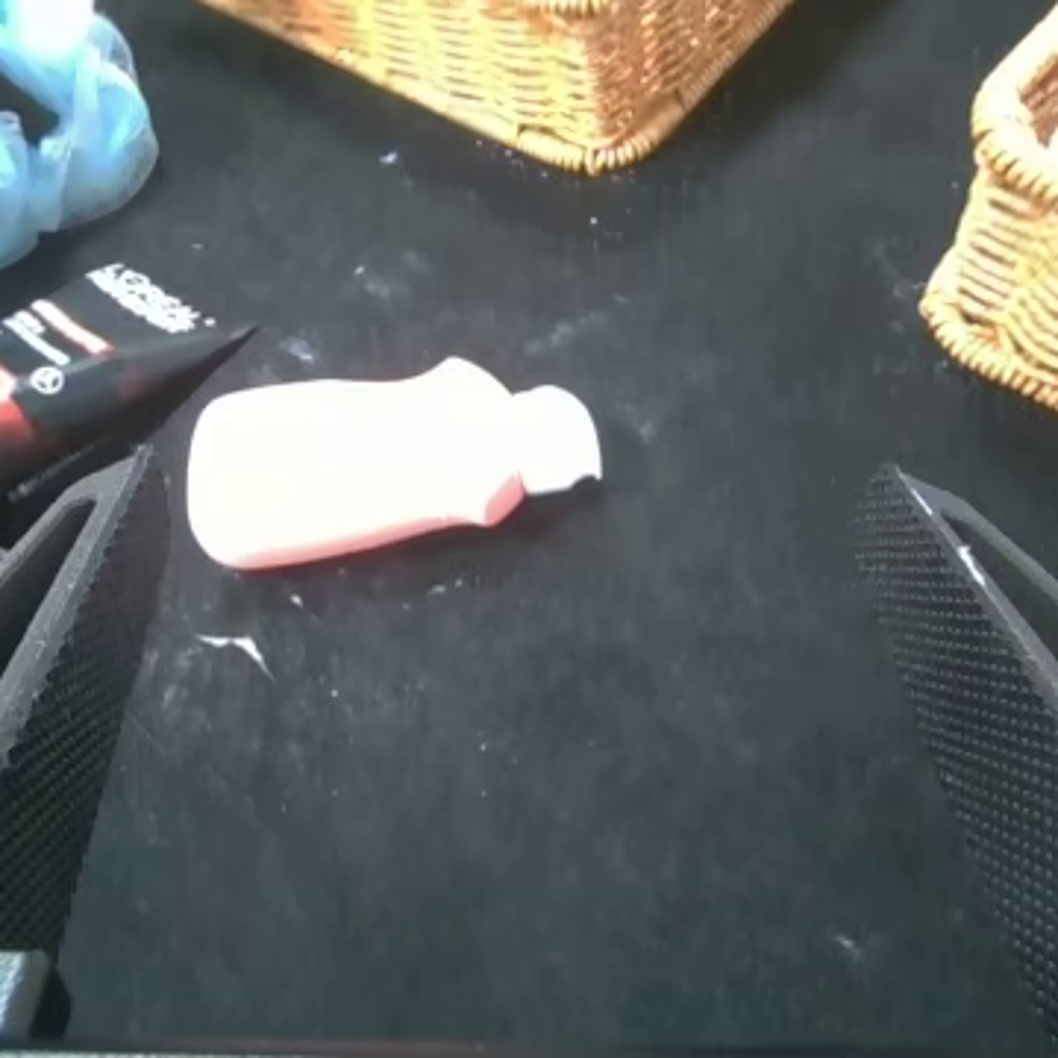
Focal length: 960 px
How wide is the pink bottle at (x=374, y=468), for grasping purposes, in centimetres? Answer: 5cm
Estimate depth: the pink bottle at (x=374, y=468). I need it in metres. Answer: 0.26m
